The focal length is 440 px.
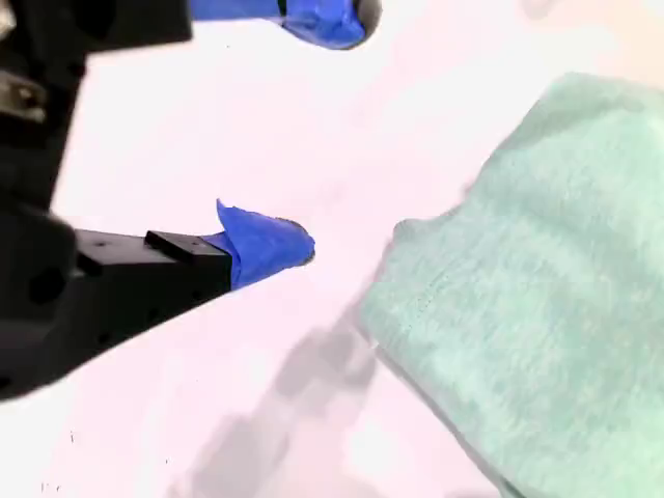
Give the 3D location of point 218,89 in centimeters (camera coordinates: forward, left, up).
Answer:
(37.2, 11.3, 13.7)

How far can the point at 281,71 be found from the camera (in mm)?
336

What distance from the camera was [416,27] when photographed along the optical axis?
0.27 metres

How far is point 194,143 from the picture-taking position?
0.35 metres

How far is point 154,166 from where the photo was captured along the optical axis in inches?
14.54

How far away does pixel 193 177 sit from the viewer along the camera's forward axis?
0.33 m

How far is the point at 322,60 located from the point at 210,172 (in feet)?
0.39

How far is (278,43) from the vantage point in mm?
358

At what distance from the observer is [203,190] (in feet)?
1.04

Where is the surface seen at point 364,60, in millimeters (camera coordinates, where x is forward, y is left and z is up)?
(287, -6, 126)

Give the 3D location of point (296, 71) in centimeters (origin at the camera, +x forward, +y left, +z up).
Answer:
(32.6, 4.3, 13.5)

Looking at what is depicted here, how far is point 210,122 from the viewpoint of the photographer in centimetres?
35.5

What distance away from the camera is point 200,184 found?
12.63 inches

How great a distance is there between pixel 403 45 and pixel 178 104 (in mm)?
220

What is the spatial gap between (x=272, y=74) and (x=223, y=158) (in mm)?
82
